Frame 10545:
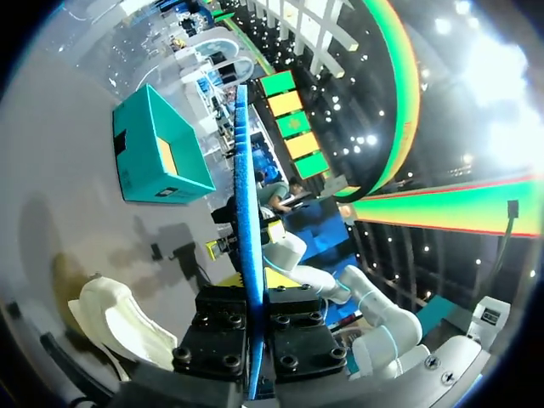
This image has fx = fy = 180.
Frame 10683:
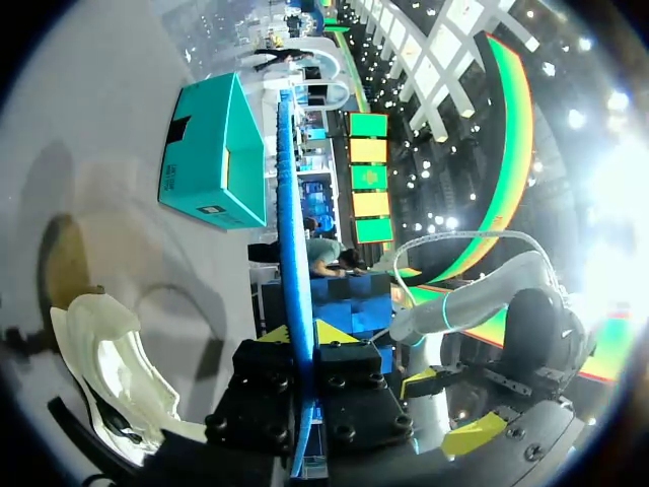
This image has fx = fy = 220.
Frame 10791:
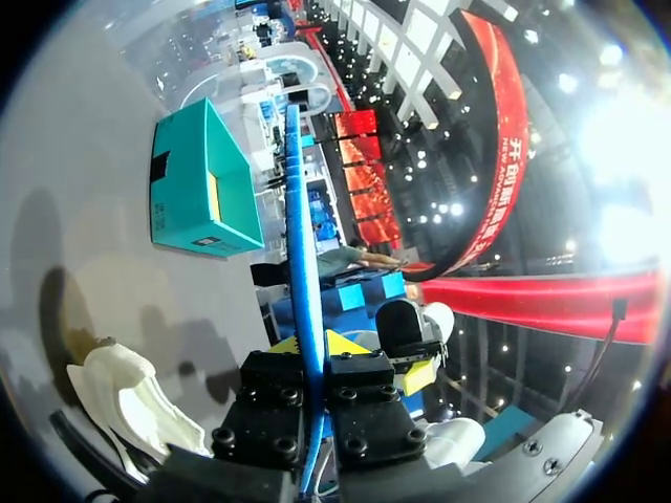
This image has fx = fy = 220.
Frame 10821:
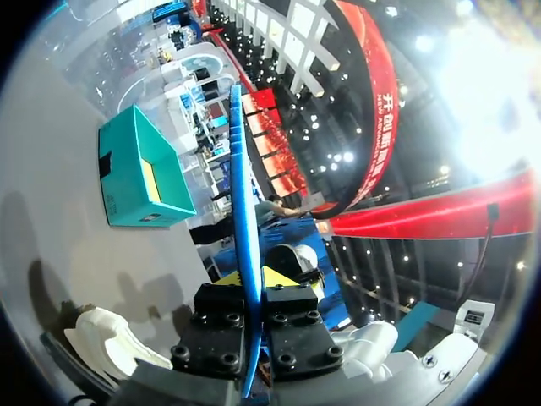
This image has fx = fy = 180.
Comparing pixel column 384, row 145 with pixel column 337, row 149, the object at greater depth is pixel column 337, row 149.
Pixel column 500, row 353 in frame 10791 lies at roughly 3.9 m from the camera.
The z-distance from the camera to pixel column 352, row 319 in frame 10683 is 2.2 m.
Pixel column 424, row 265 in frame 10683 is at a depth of 5.8 m.
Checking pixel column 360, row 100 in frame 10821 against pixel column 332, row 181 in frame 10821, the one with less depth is pixel column 360, row 100 in frame 10821.
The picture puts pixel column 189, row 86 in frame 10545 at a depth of 4.3 m.
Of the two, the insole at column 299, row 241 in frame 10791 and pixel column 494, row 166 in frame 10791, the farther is pixel column 494, row 166 in frame 10791.
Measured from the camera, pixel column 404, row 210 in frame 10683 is 6.7 m away.
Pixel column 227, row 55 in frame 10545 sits 4.7 m from the camera.
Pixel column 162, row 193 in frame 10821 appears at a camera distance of 0.7 m.
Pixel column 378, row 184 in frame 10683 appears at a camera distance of 6.8 m.
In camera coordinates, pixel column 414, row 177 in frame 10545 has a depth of 3.8 m.
